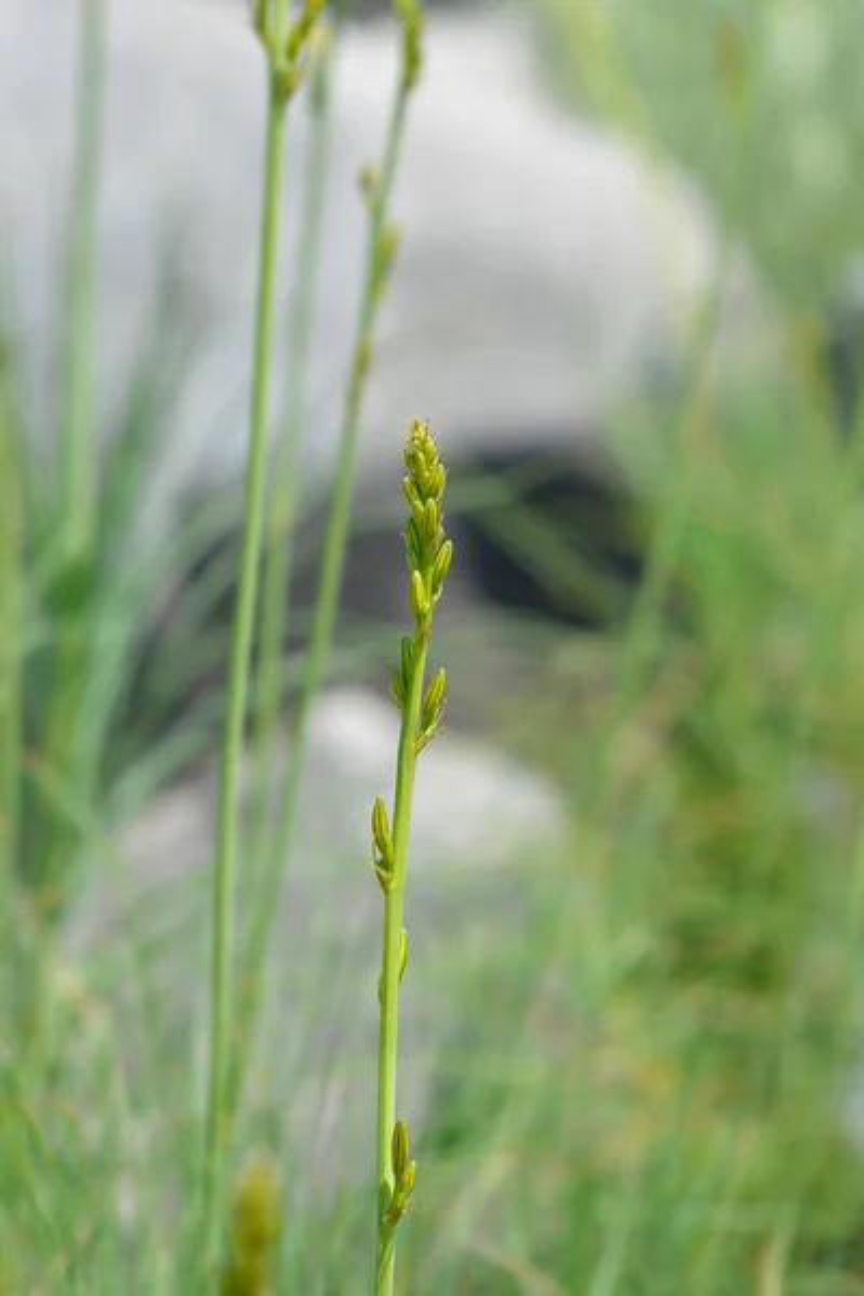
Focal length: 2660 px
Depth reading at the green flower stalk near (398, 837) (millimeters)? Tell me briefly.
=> Roughly 603 millimetres from the viewpoint.
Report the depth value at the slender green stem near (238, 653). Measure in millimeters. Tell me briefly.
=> I'd estimate 732 millimetres.
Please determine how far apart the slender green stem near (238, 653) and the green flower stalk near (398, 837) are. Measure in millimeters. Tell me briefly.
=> Straight line: 142 millimetres.
